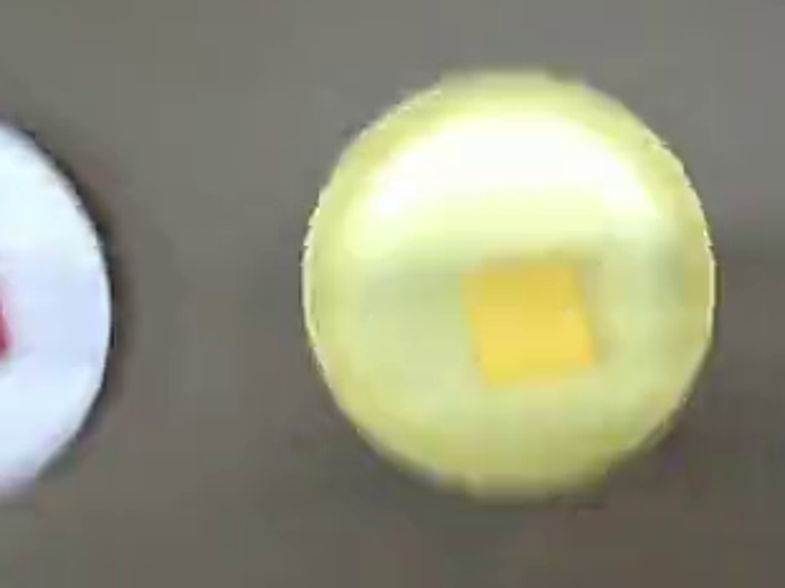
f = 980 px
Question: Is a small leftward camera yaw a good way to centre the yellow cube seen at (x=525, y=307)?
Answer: no

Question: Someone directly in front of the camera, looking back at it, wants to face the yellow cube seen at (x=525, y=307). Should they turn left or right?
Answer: left

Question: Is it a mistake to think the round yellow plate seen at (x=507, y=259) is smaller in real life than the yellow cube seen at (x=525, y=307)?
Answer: yes

